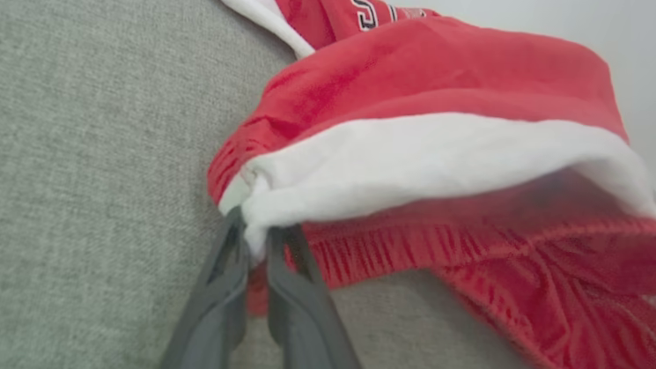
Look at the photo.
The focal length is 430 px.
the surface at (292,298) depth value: 0.075 meters
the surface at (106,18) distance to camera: 0.143 meters
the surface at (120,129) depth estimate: 0.115 meters
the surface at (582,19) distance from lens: 0.657 meters
